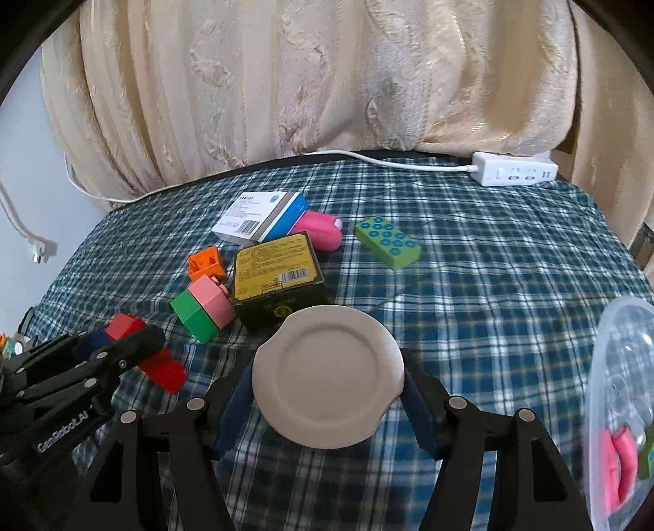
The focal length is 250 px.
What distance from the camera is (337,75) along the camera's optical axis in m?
0.276

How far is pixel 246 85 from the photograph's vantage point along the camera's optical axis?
313 mm

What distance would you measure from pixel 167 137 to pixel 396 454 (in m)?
0.619

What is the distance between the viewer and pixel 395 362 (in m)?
0.101

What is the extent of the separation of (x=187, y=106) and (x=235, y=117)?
105 mm

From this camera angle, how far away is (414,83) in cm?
23.7

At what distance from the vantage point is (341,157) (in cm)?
39.3

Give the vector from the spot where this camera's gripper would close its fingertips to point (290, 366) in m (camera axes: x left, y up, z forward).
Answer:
(0.018, 0.002, -0.024)

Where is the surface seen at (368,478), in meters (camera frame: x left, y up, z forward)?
(-0.021, -0.103, 0.106)

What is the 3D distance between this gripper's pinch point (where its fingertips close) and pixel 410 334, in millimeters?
64

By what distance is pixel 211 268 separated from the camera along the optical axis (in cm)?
21.3

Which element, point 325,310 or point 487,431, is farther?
point 325,310

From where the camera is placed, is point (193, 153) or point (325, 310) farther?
point (193, 153)

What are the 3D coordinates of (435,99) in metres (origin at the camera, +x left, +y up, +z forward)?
(-0.153, 0.271, 0.263)

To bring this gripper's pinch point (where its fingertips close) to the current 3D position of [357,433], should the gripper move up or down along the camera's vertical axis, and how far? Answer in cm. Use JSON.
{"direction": "down", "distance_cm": 2.0}

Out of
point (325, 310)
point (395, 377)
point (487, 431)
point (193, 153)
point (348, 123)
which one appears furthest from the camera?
point (193, 153)

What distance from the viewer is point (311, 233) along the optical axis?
0.753ft

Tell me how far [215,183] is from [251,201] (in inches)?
9.53

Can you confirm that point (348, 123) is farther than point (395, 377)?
Yes

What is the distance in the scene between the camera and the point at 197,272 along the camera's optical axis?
0.208 m

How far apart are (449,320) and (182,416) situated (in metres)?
0.168

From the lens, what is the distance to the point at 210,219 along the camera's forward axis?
0.320m

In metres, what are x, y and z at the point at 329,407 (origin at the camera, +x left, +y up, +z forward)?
(0.000, -0.048, 0.093)

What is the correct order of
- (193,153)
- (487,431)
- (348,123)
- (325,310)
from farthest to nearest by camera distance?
(193,153)
(348,123)
(325,310)
(487,431)

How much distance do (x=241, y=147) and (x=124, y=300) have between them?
0.353m

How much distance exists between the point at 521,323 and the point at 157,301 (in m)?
0.328

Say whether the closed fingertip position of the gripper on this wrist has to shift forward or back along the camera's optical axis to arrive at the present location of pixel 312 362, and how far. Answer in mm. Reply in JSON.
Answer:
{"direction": "back", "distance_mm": 24}
